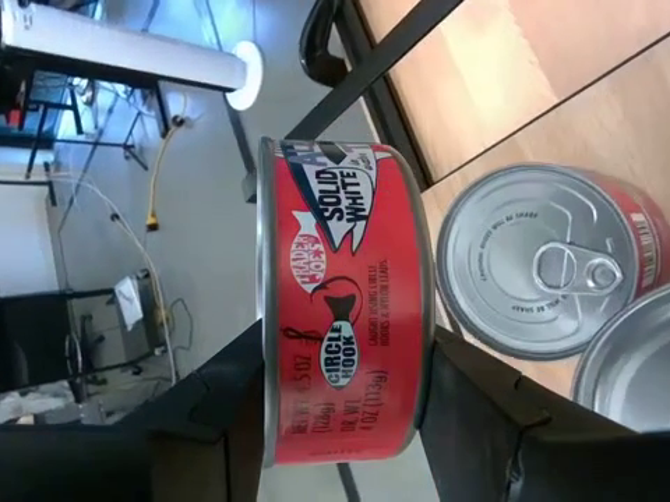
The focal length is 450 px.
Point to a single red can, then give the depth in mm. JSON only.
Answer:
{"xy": [546, 265], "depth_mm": 195}

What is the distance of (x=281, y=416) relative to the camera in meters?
0.088

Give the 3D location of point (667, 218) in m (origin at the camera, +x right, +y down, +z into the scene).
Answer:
(0.153, -0.015, 0.216)

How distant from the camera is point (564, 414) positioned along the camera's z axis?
62mm

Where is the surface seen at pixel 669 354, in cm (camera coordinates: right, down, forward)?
(8.1, 2.5, 11.4)

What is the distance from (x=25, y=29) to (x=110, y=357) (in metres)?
2.585

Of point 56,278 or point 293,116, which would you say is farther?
point 56,278

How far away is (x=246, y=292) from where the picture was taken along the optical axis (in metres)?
2.090

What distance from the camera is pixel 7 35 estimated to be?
4.166 feet

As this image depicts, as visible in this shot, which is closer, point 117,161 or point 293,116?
point 293,116

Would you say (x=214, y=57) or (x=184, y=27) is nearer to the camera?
(x=214, y=57)

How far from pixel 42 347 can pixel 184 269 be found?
133.6cm

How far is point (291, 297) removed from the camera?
0.086 meters

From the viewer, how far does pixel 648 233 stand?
0.605 ft

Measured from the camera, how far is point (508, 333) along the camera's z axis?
0.209 meters

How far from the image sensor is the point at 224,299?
2.245m

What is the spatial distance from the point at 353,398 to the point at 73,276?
15.541 ft

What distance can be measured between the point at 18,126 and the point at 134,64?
955mm
